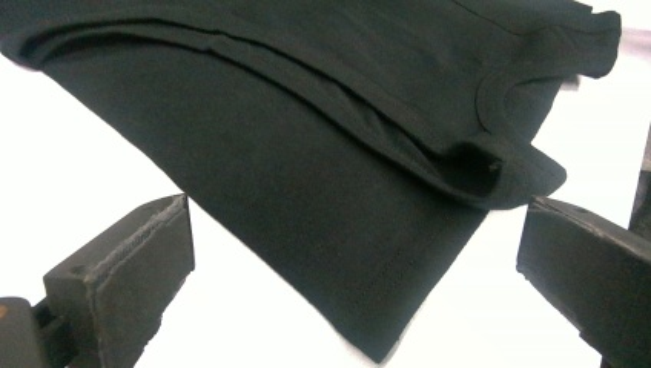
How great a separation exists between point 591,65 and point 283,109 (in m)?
0.213

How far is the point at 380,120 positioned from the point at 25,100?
0.176 metres

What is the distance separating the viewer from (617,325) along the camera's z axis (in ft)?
0.203

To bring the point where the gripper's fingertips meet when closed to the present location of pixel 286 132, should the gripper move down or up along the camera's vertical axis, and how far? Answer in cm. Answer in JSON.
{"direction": "up", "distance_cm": 3.4}

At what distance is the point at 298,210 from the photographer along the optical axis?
14.5cm

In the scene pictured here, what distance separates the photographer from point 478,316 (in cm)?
13.2

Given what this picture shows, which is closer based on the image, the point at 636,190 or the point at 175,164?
the point at 175,164

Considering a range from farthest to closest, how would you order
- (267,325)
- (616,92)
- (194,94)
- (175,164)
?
(616,92)
(194,94)
(175,164)
(267,325)

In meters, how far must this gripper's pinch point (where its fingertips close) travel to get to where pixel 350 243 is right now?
0.032

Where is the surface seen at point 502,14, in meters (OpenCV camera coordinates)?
(0.147, -0.141, 0.275)

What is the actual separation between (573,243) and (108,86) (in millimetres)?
202

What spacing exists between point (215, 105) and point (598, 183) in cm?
21.4

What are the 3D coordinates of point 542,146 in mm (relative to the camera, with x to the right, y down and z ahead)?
(129, -23, 197)

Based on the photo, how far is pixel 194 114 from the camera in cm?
16.7

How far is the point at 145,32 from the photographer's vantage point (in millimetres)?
193

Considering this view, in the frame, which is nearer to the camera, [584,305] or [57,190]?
[584,305]

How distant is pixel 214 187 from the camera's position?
5.71 inches

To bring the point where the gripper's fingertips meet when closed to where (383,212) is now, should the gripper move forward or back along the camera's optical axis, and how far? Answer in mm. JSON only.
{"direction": "forward", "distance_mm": 38}

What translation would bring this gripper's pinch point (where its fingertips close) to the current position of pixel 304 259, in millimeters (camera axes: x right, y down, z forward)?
(-18, 23, 20)

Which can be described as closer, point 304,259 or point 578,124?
point 304,259

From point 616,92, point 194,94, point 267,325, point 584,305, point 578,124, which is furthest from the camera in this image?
point 616,92

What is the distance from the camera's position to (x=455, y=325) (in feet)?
0.422

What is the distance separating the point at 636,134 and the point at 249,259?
25.7cm

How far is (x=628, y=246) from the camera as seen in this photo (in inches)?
2.46

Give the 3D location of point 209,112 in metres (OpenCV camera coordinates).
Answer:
(-0.059, -0.036, 0.169)

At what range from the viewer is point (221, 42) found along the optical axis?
0.655ft

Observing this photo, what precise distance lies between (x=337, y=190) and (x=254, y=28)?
128 mm
